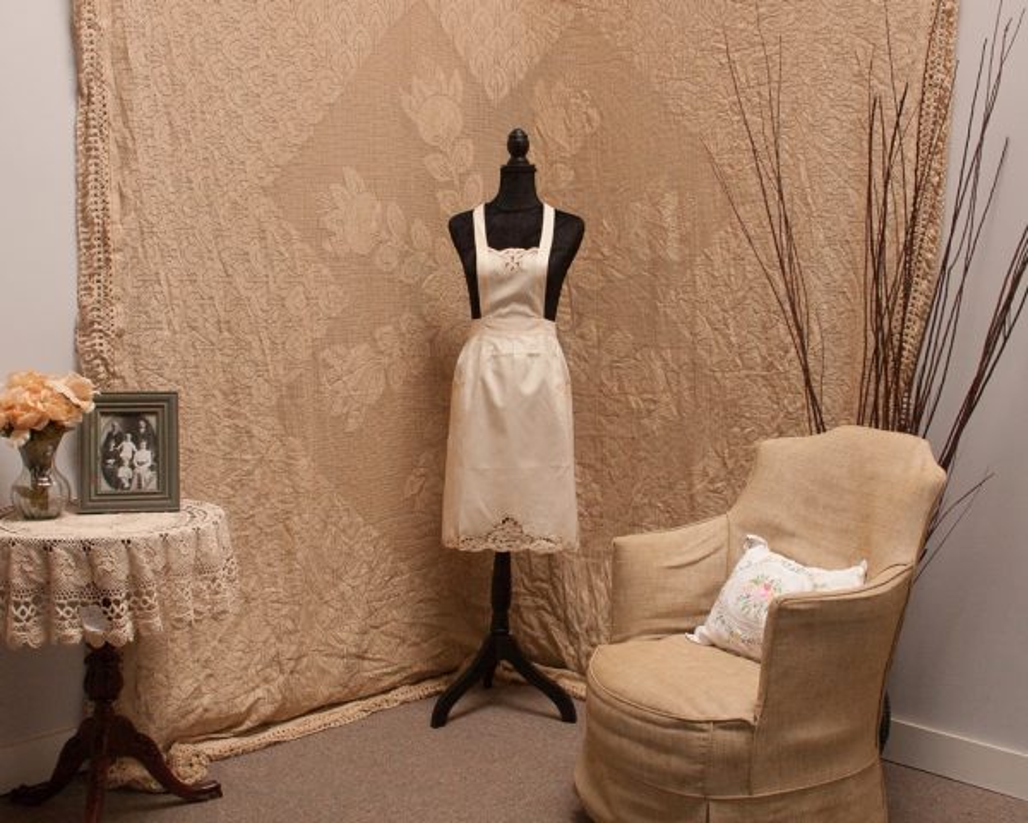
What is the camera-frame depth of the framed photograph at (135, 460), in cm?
249.0
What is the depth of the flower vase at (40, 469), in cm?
234.1
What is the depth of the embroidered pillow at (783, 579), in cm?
244.9
